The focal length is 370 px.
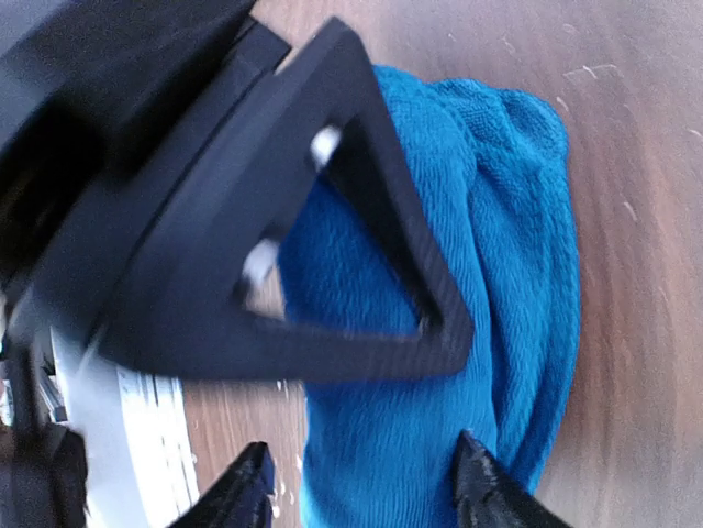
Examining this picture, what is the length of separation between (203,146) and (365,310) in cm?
5.0

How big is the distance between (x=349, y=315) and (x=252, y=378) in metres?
0.035

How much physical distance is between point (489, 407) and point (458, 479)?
0.071ft

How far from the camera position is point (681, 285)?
0.257 ft

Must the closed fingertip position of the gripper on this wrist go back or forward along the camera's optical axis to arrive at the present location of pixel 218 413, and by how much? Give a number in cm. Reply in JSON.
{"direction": "forward", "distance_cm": 10.9}

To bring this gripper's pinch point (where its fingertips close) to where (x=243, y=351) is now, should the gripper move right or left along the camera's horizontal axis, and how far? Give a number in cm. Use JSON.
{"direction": "left", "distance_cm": 1.6}

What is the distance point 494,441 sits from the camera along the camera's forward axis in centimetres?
9.5

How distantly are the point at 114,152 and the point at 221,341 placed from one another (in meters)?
0.025

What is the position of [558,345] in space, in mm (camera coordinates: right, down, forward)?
(59, 25, 96)

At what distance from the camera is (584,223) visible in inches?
3.77

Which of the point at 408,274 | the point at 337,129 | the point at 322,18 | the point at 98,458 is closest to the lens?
the point at 337,129

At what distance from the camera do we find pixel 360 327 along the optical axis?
0.080 m

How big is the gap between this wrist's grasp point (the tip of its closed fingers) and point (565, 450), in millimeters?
66

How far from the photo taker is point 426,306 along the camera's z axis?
0.083 m

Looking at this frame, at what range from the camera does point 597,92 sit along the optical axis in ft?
0.297

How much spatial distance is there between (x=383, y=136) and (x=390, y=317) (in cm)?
3.8

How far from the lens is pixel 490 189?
102mm

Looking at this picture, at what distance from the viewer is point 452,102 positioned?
0.342 ft

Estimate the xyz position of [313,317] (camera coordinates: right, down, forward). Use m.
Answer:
(-0.009, 0.012, 0.081)

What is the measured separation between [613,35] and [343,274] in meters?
0.114

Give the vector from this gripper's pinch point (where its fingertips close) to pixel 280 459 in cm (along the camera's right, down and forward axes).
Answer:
(-4.1, 4.7, 7.8)

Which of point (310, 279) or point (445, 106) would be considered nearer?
point (310, 279)

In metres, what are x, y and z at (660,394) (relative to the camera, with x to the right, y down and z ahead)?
(0.091, 0.040, 0.080)

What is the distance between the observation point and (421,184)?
0.084 m

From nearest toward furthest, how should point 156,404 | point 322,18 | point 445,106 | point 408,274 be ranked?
1. point 408,274
2. point 445,106
3. point 322,18
4. point 156,404

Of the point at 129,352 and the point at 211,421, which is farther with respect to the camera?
the point at 211,421

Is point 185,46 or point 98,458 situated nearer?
point 185,46
